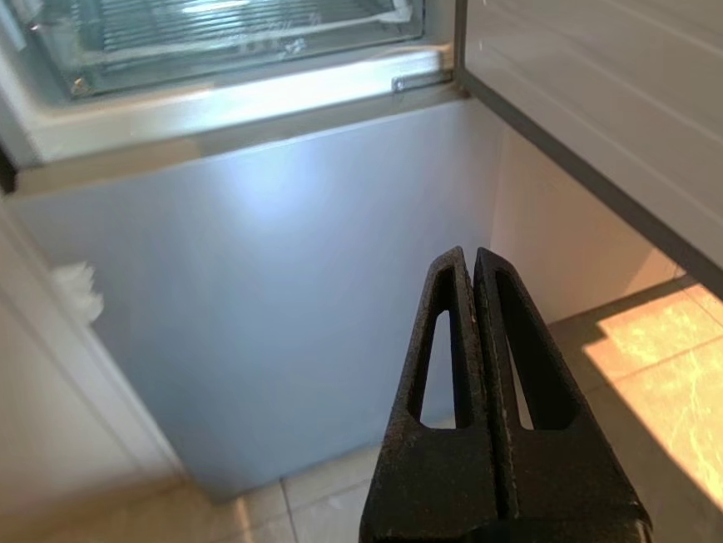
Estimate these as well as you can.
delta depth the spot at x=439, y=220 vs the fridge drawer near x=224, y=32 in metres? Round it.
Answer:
About 0.14 m.
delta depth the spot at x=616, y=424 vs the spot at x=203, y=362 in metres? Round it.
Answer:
About 0.34 m.
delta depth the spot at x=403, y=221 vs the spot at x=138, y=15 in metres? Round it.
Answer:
About 0.16 m.
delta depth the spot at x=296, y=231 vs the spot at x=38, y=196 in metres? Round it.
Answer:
About 0.14 m.
